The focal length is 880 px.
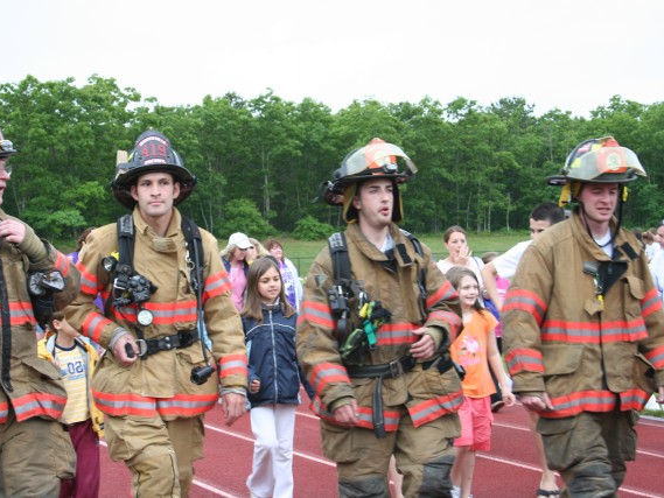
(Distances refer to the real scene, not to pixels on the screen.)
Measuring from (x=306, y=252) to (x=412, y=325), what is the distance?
5016 cm

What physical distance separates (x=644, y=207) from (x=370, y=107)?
2368 cm

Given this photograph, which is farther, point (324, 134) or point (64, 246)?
point (324, 134)

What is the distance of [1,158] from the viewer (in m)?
4.73

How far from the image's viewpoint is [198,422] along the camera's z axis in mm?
5324

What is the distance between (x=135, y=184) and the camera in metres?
5.49

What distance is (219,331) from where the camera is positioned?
540cm

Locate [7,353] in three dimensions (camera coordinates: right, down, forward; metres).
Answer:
(-1.66, 0.54, 4.52)

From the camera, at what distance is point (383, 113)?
73.1 m

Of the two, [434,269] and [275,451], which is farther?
[275,451]

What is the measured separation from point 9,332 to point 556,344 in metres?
3.04

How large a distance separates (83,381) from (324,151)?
6682 centimetres

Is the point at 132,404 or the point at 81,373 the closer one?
the point at 132,404

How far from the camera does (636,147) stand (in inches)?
3036

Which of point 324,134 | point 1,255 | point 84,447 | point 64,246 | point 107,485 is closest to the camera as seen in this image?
point 1,255

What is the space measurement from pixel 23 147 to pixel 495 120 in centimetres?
4049

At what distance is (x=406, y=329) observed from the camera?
16.6 feet

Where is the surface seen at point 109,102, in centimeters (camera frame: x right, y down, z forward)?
(-1465, -966, 5800)

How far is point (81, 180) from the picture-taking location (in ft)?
194

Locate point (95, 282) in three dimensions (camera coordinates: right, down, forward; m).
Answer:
(-1.41, 0.20, 5.25)

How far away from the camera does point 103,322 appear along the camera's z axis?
5.13 meters

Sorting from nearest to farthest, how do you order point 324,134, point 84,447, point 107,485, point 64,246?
point 84,447 → point 107,485 → point 64,246 → point 324,134

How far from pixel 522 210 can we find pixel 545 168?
421 centimetres
